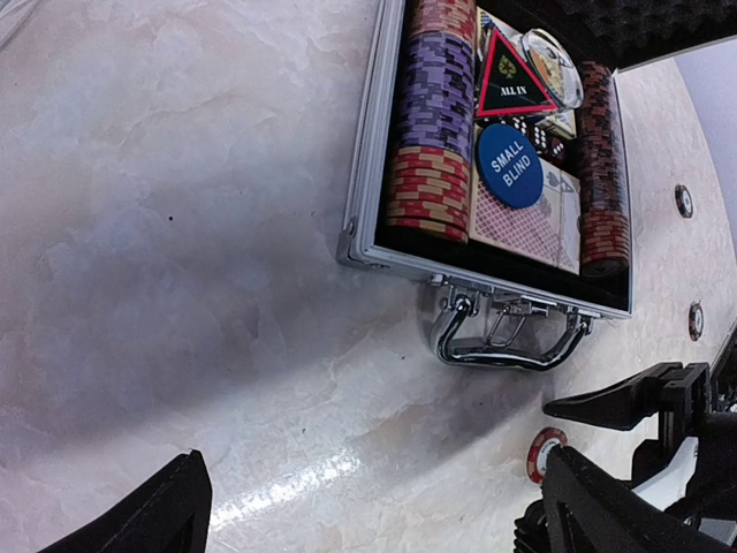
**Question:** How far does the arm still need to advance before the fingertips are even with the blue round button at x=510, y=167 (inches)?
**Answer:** 5.7 inches

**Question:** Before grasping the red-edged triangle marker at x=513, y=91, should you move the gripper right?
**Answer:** Yes

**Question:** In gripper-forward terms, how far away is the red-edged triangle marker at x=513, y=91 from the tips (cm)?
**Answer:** 16.3 centimetres

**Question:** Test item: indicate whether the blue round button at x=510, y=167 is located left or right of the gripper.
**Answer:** Right

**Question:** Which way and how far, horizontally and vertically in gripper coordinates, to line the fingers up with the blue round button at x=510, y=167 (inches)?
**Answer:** Right: 2.9 inches, up: 2.0 inches

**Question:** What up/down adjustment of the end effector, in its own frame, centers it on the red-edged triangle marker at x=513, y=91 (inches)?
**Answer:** Up: 3.6 inches

